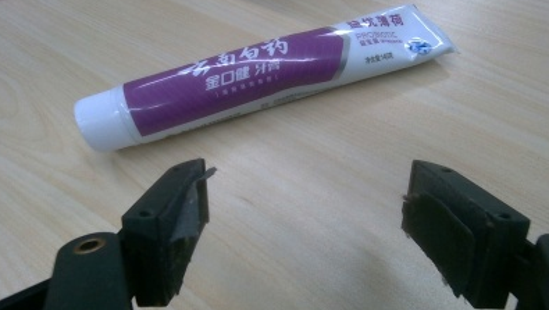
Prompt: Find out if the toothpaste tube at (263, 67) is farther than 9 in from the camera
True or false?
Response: false

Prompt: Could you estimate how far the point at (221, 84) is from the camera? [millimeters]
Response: Estimated at 141 mm.

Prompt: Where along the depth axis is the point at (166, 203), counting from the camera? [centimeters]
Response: About 6.9 cm from the camera.

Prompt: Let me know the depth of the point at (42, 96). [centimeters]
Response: Roughly 18.6 cm.

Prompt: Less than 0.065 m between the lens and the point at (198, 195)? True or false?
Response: false

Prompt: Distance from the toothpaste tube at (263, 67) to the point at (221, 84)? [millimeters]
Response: It comes to 21 mm.

